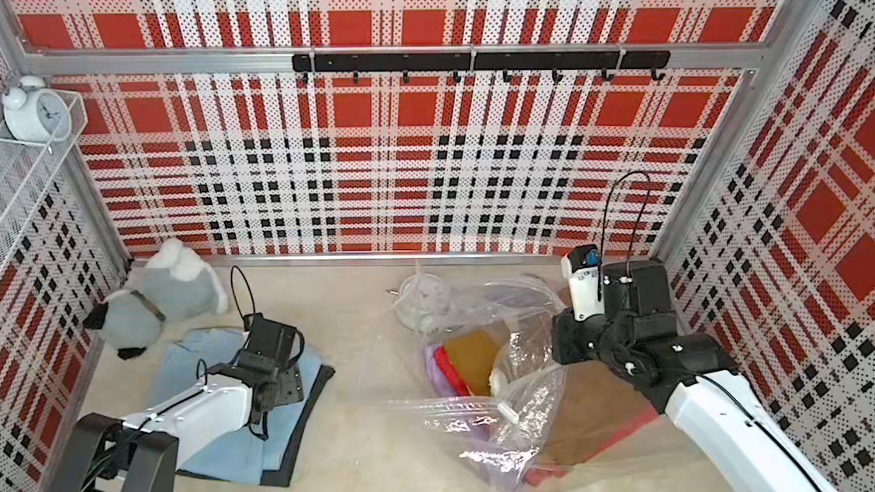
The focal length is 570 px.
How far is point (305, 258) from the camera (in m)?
1.312
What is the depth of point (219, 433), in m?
0.629
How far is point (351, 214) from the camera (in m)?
1.220
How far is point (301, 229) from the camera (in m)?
1.251
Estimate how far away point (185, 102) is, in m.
0.995
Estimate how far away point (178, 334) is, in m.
1.082
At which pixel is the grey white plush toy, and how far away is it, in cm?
(178, 281), 107.8 cm
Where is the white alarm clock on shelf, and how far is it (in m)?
(33, 112), 0.811 m
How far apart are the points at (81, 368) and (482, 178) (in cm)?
88.6
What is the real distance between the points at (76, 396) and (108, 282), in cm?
28.2
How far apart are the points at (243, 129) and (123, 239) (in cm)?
39.6
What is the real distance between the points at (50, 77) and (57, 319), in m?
0.417
